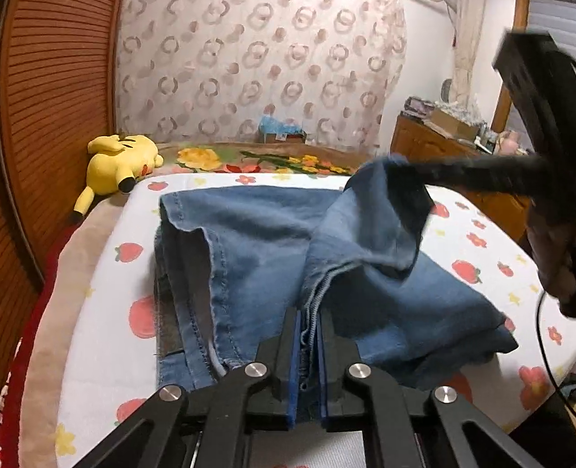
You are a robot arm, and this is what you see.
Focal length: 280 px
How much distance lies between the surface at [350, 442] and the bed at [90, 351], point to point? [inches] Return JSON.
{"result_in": 8.1}
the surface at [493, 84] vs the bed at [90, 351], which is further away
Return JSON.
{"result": "surface at [493, 84]"}
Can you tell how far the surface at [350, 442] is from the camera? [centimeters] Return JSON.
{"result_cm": 14.2}
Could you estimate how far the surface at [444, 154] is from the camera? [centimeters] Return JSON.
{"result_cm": 163.8}
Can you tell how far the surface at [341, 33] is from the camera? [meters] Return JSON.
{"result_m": 1.658}
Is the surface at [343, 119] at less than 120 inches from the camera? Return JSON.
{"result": true}
